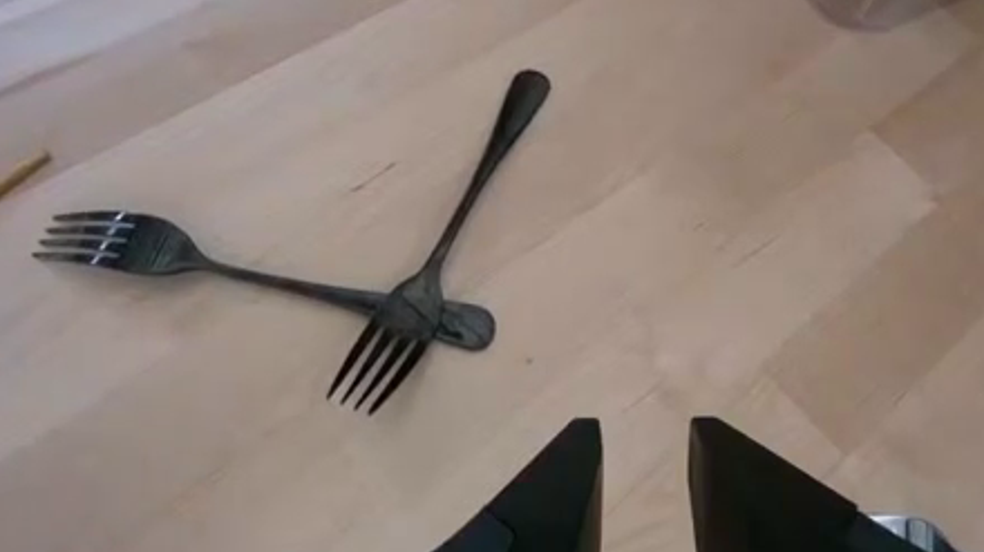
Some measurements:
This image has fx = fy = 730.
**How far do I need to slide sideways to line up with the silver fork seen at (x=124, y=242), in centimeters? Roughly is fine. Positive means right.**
-18

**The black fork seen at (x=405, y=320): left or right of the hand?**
left

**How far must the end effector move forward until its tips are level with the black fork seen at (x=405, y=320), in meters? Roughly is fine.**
0.16

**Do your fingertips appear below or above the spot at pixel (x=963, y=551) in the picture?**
above

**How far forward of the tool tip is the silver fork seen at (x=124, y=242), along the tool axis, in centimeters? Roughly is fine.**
16

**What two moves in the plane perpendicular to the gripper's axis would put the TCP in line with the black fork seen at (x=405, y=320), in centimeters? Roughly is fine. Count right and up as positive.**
[-7, -4]

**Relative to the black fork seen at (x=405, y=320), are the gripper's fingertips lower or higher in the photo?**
lower

